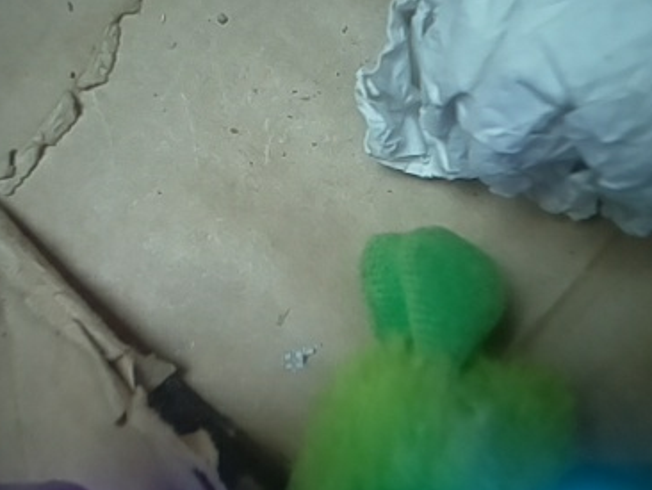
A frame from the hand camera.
### Need depth of the surface at x=9, y=20 from the camera. (in mm) Number only.
124

### How much more depth does the surface at x=88, y=81 have than the surface at x=615, y=435, in mm? Number only.
24

### Estimate the camera's range to the surface at x=597, y=335. (in mm) Number only.
98

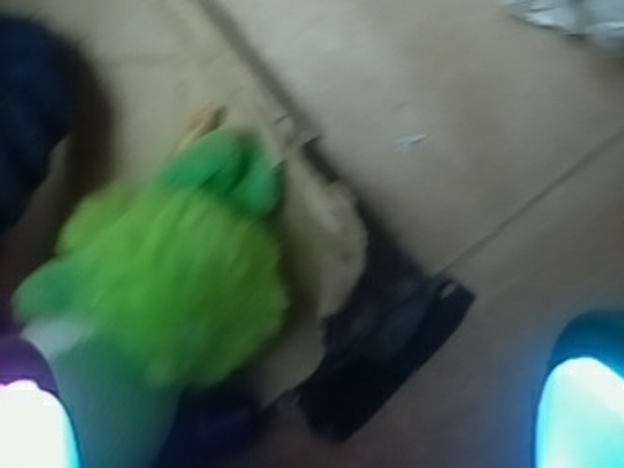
### Need depth of the surface at x=257, y=96 from the camera. (in mm) Number only.
155

### Estimate the camera's range to the surface at x=586, y=231. (in mm) Number only.
142

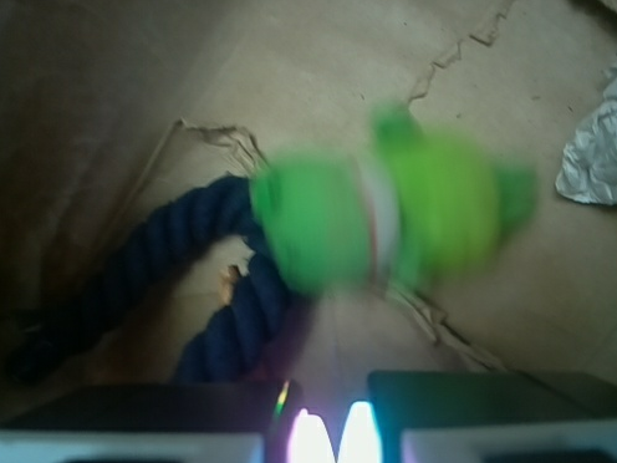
### Need depth of the surface at x=52, y=274 from the camera. (in mm) Number only.
158

### Estimate the camera's range to the surface at x=439, y=281. (in mm) Number only.
135

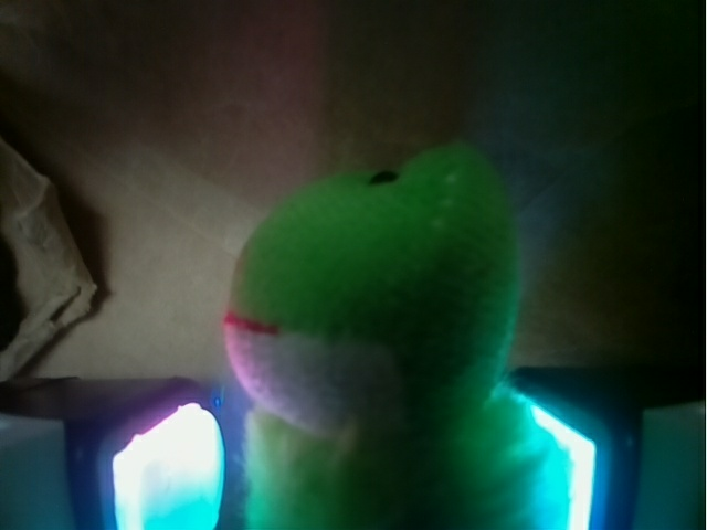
### Need depth of the surface at x=126, y=197 from the camera. (in mm) Number only.
85

### Estimate the camera's range to the surface at x=101, y=214. (in mm) Number only.
85

